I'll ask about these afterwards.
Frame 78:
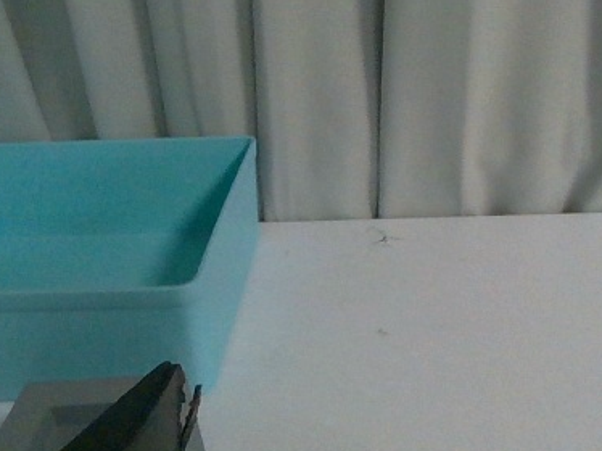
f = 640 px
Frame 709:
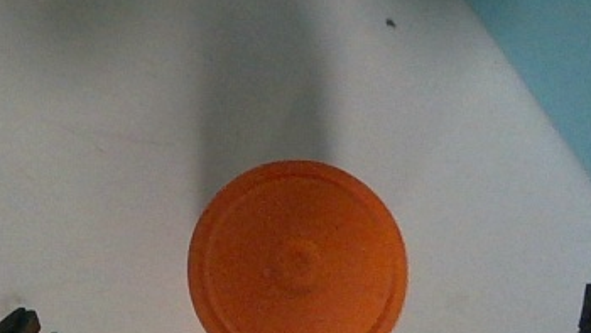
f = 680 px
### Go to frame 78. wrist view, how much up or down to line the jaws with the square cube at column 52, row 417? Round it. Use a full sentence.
Measured in the wrist cam image, the square cube at column 52, row 417's vertical distance from the end effector's aim line is 8 inches down.

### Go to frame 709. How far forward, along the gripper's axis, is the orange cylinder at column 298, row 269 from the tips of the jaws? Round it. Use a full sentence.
Only counting the approach direction, the orange cylinder at column 298, row 269 is forward of the fingertip plane by 1 inch.

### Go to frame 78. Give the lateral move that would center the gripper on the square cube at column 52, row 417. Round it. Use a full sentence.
The lateral offset of the square cube at column 52, row 417 from the gripper fingertips is 7 inches left.

